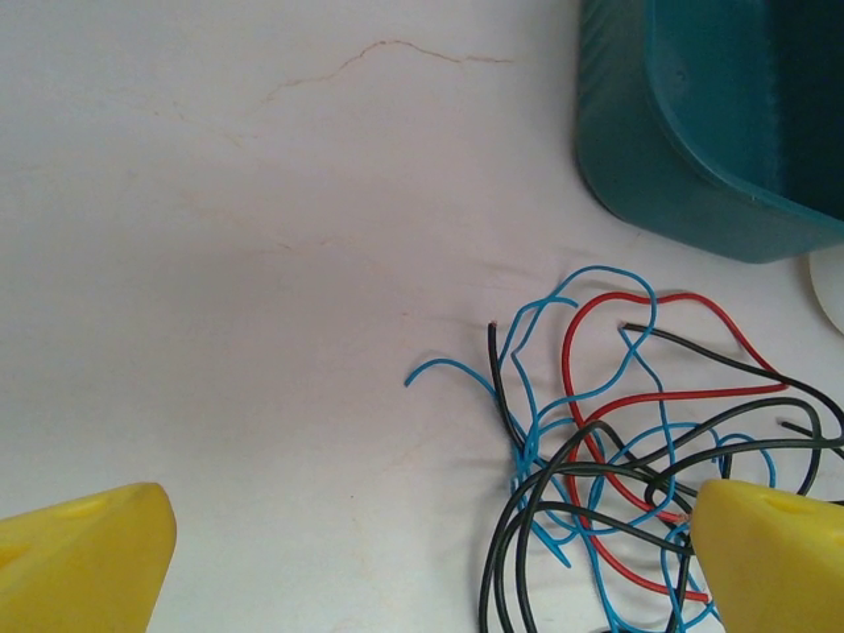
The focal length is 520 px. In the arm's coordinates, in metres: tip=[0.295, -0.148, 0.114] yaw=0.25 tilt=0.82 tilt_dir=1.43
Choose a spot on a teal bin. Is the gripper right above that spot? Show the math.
Teal bin: pixel (754, 98)
Spot straight below the gripper: (326, 491)
Gap right in the image ≈ 0.251 m
Gap up in the image ≈ 0.226 m
Image right, in the arm's axes = (cos(yaw), sin(yaw)) = (cos(0.25), sin(0.25)) = (0.969, 0.247)
Image up, in the arm's axes = (-sin(yaw), cos(yaw)) = (-0.247, 0.969)
Move = gap right × image right + gap up × image up = 0.251 × (0.969, 0.247) + 0.226 × (-0.247, 0.969) = (0.187, 0.281) m
Target = tip + move = (0.295, -0.148) + (0.187, 0.281) = (0.482, 0.133) m
Length of the move = √(0.187² + 0.281²) = 0.338 m
Lined up (within 0.02 m)? 0.338 ≥ 0.02, so no
